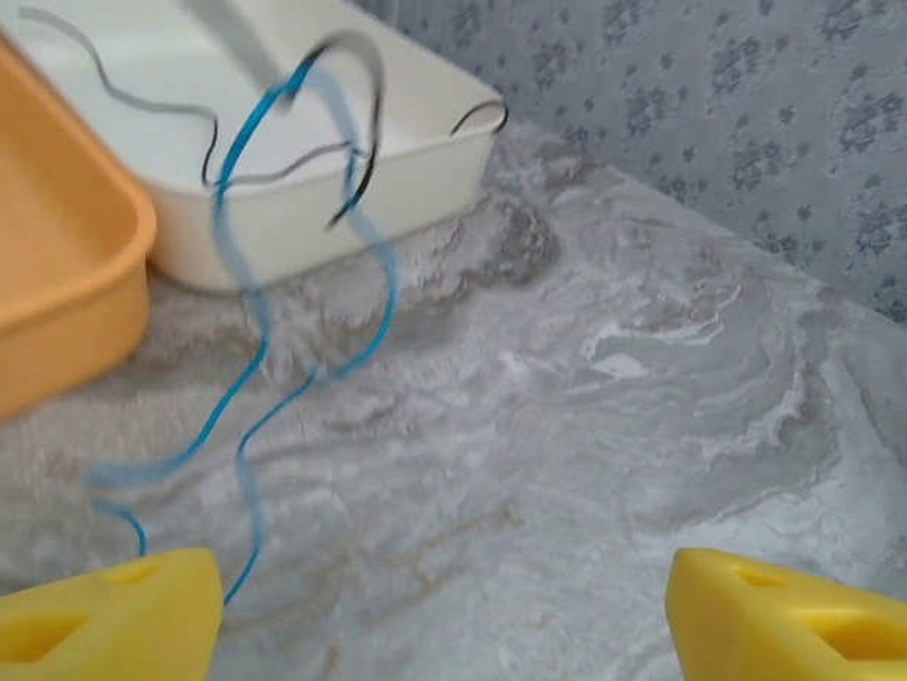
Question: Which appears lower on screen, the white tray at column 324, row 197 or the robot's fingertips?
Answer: the robot's fingertips

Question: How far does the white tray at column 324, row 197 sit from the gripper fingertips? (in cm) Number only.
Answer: 26.3

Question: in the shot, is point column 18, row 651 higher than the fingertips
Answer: no

